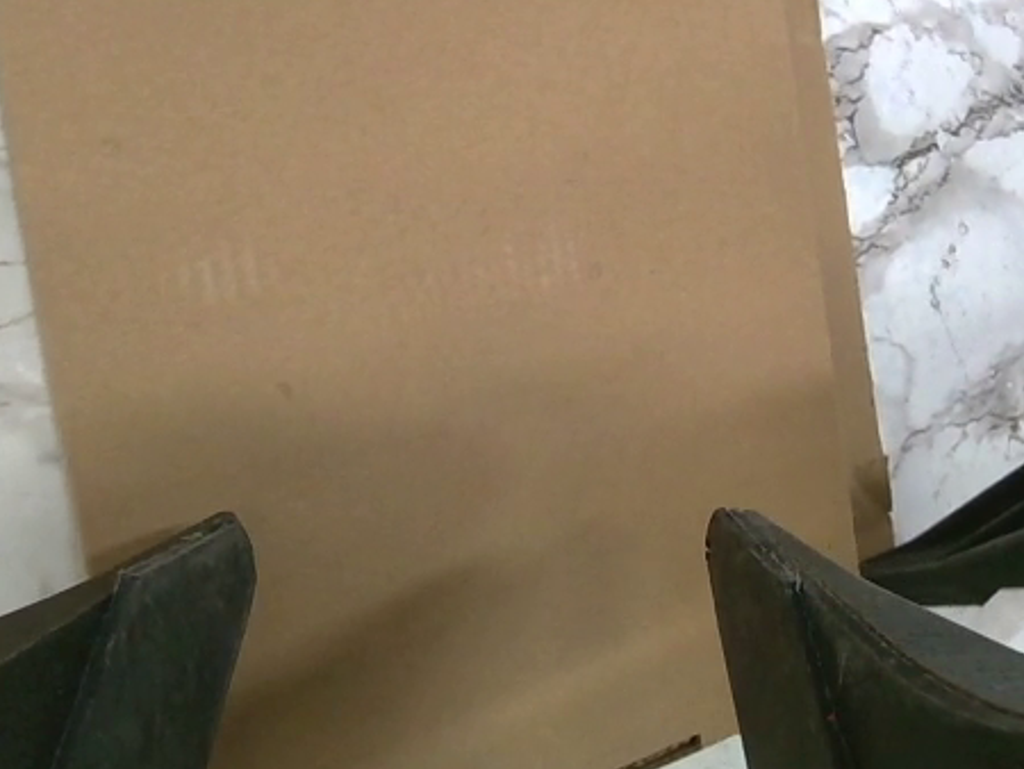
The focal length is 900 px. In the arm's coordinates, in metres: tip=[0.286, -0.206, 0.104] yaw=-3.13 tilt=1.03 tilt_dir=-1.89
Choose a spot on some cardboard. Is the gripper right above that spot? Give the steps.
Cardboard: at (426, 180)
Going straight down, the gripper lands at: (416, 524)
Gap right in the image ≈ 0.002 m
Gap up in the image ≈ 0.069 m
Image right, in the arm's axes = (cos(yaw), sin(yaw)) = (cos(-3.13), sin(-3.13)) = (-1.000, -0.012)
Image up, in the arm's axes = (-sin(yaw), cos(yaw)) = (0.012, -1.000)
Move = gap right × image right + gap up × image up = 0.002 × (-1.000, -0.012) + 0.069 × (0.012, -1.000) = (-0.001, -0.069) m
New position = tip + move = (0.286, -0.206) + (-0.001, -0.069) = (0.285, -0.275) m
Length of the move = √((-0.001)² + (-0.069)²) = 0.069 m
Lined up (within 0.02 m)? 0.069 ≥ 0.02, so no
